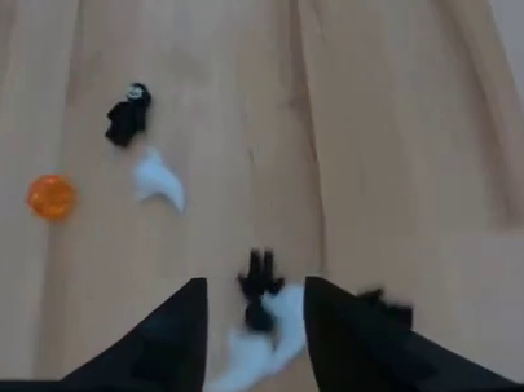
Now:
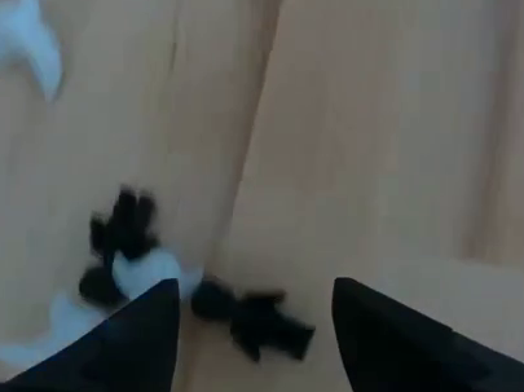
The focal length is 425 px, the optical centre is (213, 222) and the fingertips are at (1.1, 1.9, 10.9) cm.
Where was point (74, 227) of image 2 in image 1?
[225, 284]
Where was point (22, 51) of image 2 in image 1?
[158, 187]
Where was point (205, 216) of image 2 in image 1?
[309, 253]
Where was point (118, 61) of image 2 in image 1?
[218, 174]
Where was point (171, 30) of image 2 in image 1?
[245, 144]
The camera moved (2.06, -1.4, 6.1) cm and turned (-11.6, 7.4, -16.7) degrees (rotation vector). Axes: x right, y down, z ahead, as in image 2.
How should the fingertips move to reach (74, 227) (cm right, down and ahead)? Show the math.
In image 1: (225, 284)
Lens distortion: small
Without the rotation = (225, 284) rotated by (11.6, -7.4, 16.7) degrees = (165, 192)
Disparity in x = 165 - 74 = 91 px
Pixels from centre = 165 - 213 = -48 px
Depth = (focal length × move right - pixels from centre × move ahead) / disparity = (425 × 2.06 - (-48) × 6.1) / 91 = (875.5 - (-292.8)) / 91 = 1168.3 / 91 = 12.8 cm
Right of the camera = (x - centre x) × depth / focal length = (74 - 213) × 12.8 / 425 = -4.2 cm
Down from the camera = (y - centre y) × depth / focal length = (227 - 222) × 12.8 / 425 = 0.2 cm
Offset = (right, down, depth) - fingertips = (-4.2, 0.2, 12.8) - (1.1, 1.9, 10.9) = (-5.3, -1.7, 1.9) cm
Between the fingers? no
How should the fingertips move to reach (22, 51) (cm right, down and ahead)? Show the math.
In image 1: (158, 187)
Lens distortion: small
Without the rotation = (158, 187) rotated by (11.6, -7.4, 16.7) degrees = (124, 73)
Disparity in x = 124 - 22 = 102 px
Pixels from centre = 124 - 213 = -89 px
Depth = (focal length × move right - pixels from centre × move ahead) / disparity = (425 × 2.06 - (-89) × 6.1) / 102 = (875.5 - (-542.9)) / 102 = 1418.4 / 102 = 13.9 cm
Right of the camera = (x - centre x) × depth / focal length = (22 - 213) × 13.9 / 425 = -6.2 cm
Down from the camera = (y - centre y) × depth / focal length = (51 - 222) × 13.9 / 425 = -5.6 cm
Offset = (right, down, depth) - fingertips = (-6.2, -5.6, 13.9) - (1.1, 1.9, 10.9) = (-7.3, -7.5, 3.0) cm
Between the fingers? no
